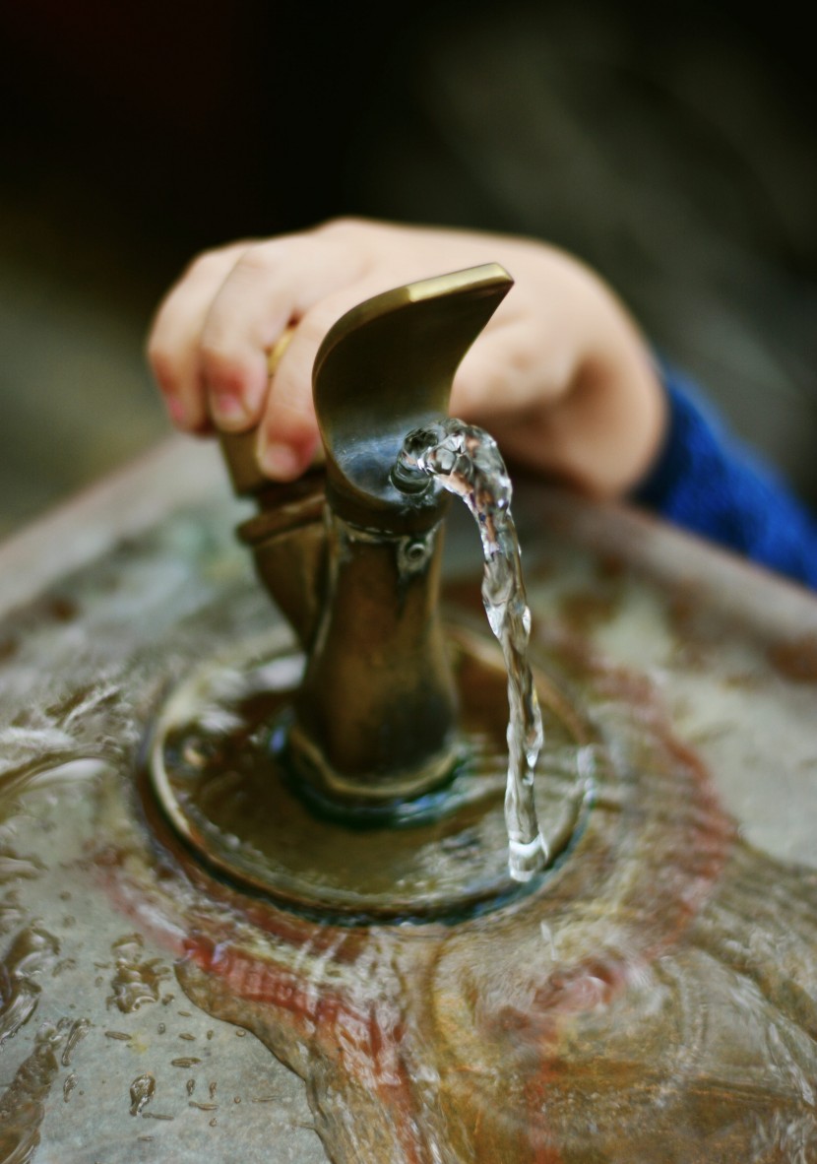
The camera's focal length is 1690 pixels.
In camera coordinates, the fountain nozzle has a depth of 29 centimeters.
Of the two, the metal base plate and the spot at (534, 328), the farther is the spot at (534, 328).
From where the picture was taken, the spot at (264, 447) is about 31 centimeters away.
